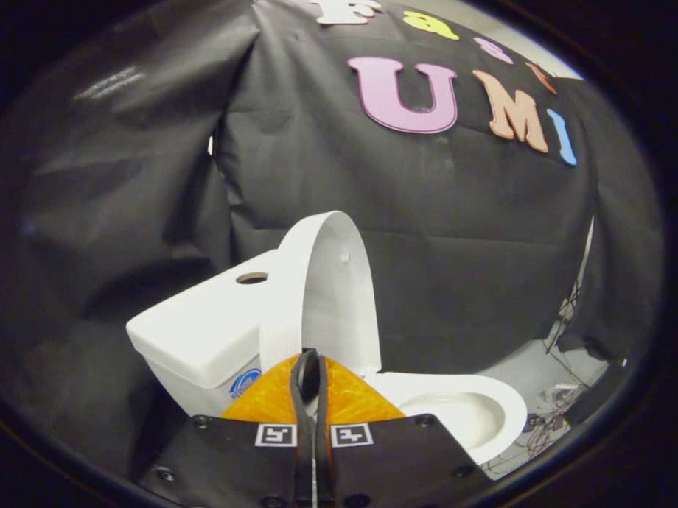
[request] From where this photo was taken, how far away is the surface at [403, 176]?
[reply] 0.58 m
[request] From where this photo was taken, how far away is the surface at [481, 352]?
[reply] 0.75 m
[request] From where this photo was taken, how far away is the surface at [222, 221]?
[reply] 0.48 m
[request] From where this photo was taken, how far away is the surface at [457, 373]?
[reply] 0.78 m
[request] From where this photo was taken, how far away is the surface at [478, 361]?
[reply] 0.76 m
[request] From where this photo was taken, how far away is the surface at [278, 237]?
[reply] 0.59 m
